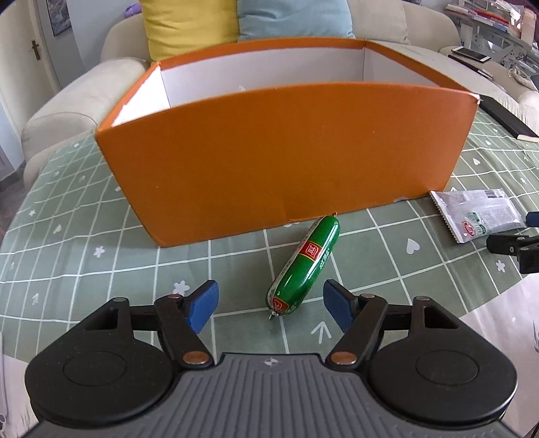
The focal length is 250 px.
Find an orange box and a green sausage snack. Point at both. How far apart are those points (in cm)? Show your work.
Orange box: at (286, 158), depth ≈ 15.8 cm
Green sausage snack: at (304, 264), depth ≈ 16.1 cm
Difference in the image plane ≈ 7.0 cm
Depth difference = 16.1 - 15.8 = 0.3 cm
Total distance = √(difference in the image plane² + depth difference²) = √(7.0² + 0.3²) = 7.0 cm
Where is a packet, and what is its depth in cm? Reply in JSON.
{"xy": [478, 214], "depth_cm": 18.9}
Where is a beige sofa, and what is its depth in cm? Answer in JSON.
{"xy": [84, 97], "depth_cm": 48.5}
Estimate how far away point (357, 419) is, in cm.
3.8
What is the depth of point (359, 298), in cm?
10.1
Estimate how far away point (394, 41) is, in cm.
79.9
